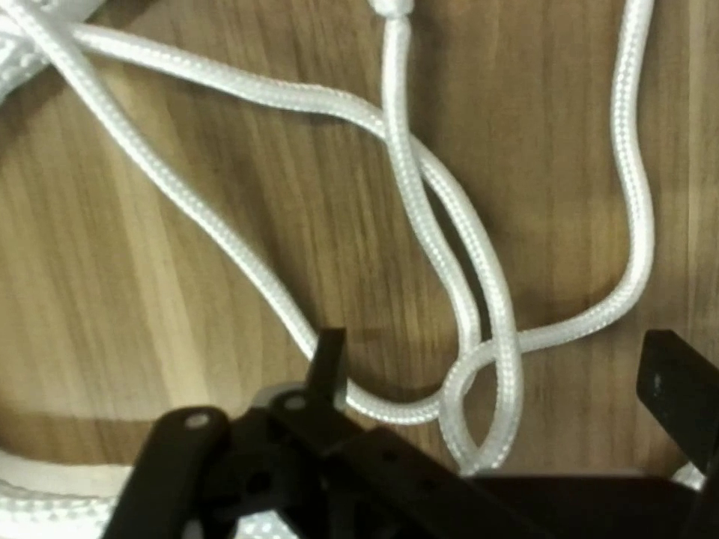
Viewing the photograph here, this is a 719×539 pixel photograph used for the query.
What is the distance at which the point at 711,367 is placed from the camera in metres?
0.127

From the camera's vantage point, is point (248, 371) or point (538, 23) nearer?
point (538, 23)

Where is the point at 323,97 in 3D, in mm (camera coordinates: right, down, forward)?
(-9, -45, 146)

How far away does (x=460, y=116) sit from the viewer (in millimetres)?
151

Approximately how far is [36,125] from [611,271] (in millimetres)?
169

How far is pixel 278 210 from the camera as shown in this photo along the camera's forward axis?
0.160m

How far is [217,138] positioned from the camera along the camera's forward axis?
0.155m

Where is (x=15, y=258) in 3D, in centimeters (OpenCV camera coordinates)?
(-9.9, -0.3, 16.6)

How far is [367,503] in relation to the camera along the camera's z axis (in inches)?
3.48

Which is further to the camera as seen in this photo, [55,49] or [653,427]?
[653,427]

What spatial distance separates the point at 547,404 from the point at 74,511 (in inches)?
5.80

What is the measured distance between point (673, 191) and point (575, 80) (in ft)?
0.146

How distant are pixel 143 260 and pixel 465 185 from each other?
0.316 ft

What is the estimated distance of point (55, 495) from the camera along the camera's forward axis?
0.171 metres

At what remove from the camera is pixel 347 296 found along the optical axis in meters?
0.166

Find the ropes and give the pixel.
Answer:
[506, 329]

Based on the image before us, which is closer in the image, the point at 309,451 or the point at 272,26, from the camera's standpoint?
the point at 309,451

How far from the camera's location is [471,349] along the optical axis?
160mm
